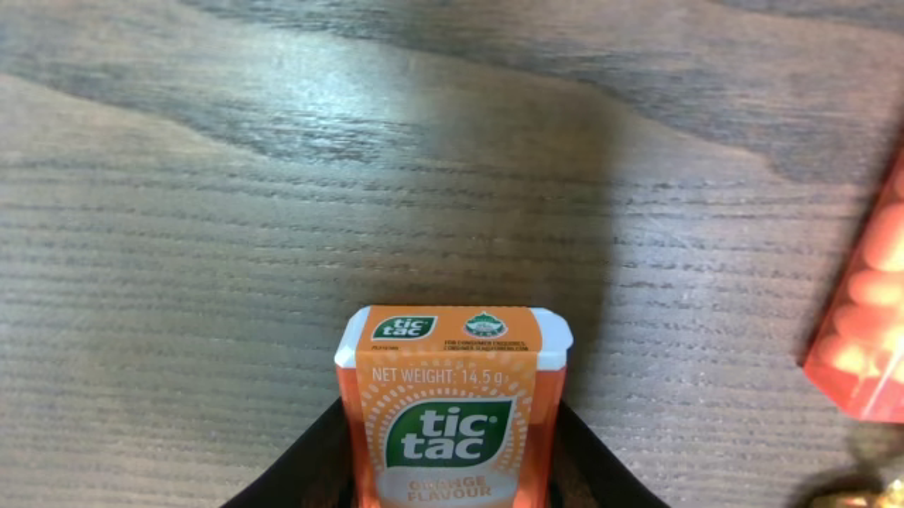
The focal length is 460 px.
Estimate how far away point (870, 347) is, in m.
0.080
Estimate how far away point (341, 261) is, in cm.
8.2
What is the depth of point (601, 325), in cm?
8.6
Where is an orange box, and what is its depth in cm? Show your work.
Position in the image: (449, 371)
Edges: (345, 407), (557, 407)
Size in pixels = 557 - 345 = 212 px
Actual size ≈ 3.4 cm
Depth = focal length · actual size / size in pixels = 460 · 3.4 / 212 = 7.4 cm
